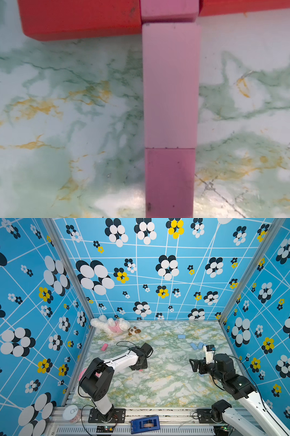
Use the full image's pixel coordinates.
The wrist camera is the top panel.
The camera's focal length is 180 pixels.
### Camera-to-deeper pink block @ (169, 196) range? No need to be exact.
~0.11 m

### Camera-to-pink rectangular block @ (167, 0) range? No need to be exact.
~0.09 m

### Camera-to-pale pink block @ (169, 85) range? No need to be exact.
~0.10 m

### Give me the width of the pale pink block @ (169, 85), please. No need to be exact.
~0.03 m

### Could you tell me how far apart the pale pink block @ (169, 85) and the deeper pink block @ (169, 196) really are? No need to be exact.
~0.06 m

